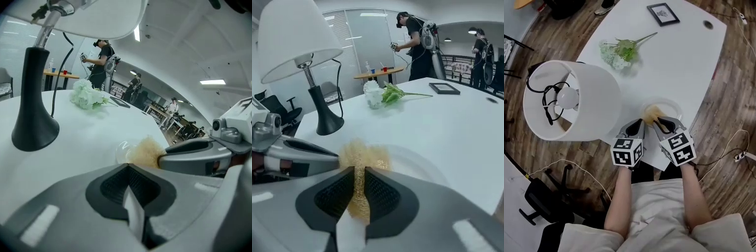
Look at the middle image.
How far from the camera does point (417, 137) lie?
0.660ft

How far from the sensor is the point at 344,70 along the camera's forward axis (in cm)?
180.1

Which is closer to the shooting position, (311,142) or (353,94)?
(311,142)

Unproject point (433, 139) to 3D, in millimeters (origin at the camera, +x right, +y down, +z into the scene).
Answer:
(118, 28, 191)

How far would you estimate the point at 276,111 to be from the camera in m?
1.150

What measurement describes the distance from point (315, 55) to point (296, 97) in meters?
2.111

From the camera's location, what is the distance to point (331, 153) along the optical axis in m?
0.133

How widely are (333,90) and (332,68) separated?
0.505 metres

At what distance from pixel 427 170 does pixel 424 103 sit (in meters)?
0.247

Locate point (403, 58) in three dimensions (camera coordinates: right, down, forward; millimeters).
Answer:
(743, -1783, 2215)

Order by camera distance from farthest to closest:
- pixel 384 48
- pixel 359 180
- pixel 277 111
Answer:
pixel 384 48
pixel 277 111
pixel 359 180

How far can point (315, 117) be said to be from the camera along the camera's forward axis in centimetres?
34.6

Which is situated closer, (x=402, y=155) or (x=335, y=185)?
(x=335, y=185)

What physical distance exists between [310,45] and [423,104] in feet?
1.134

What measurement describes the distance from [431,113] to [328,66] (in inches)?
85.17

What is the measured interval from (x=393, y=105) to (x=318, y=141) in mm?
269

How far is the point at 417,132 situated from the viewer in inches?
8.42

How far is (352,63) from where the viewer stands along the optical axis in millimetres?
1807

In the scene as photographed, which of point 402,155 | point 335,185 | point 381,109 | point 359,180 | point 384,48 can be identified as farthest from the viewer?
point 384,48

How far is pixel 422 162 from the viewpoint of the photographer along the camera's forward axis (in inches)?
5.93

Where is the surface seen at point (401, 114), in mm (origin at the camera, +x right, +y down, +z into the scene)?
(71, -33, 280)

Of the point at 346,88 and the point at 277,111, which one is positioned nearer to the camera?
the point at 277,111

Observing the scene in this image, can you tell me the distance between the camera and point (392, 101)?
0.335 meters
